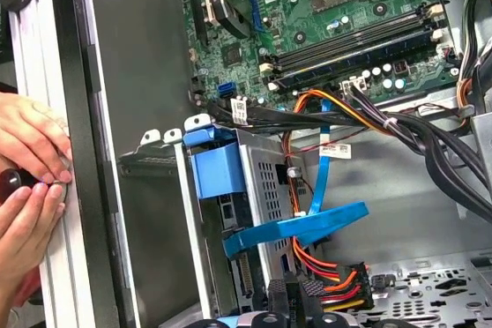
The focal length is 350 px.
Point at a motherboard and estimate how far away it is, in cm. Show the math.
Pixel: (286, 20)
Edges: (186, 27), (447, 27)
Size in pixels = 447 - 186 = 261 px
True size ~ 25.8 cm
Distance = focal length * true size / size in pixels = 350 * 25.8 / 261 = 34.6 cm
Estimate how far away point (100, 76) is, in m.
0.220
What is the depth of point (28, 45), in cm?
49.6
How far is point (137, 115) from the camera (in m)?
0.256
